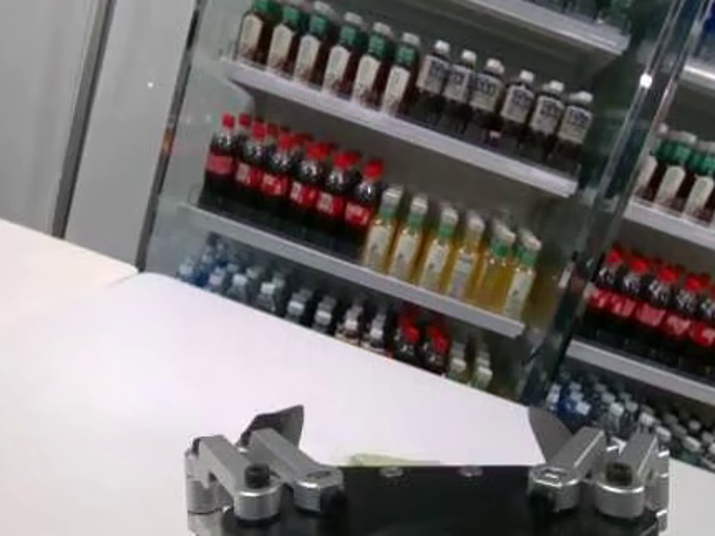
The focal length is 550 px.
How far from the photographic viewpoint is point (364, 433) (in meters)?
0.468

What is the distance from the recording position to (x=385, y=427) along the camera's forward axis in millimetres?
491

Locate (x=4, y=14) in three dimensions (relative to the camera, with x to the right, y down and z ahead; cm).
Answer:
(-122.8, -88.2, 198.7)

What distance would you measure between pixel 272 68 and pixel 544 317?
2.864 ft

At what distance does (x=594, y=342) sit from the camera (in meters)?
1.319

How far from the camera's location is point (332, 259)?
1.333 m

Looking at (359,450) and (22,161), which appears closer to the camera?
(359,450)

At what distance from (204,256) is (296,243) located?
0.329 meters

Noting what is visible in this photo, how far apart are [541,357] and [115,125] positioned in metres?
1.667

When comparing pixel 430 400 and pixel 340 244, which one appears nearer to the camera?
pixel 430 400

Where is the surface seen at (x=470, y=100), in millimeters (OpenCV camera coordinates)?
(271, -399, 1305)

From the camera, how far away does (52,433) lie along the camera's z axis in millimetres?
360

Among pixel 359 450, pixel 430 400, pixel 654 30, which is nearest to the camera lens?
pixel 359 450

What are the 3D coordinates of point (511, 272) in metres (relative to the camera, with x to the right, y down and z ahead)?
(0.381, 0.012, 1.329)

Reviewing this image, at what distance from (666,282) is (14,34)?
225.4 centimetres

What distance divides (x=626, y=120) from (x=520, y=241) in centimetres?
36.5

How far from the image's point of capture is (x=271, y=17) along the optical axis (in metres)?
1.324

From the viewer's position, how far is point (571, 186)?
1271 mm

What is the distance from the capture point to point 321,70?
4.389 feet

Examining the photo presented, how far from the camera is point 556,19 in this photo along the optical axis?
1250 millimetres

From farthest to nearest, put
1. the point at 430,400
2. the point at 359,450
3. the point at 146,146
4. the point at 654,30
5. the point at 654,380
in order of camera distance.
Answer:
the point at 146,146 > the point at 654,380 > the point at 654,30 > the point at 430,400 > the point at 359,450

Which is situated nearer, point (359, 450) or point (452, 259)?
point (359, 450)

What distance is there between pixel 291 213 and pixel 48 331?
92.0 cm
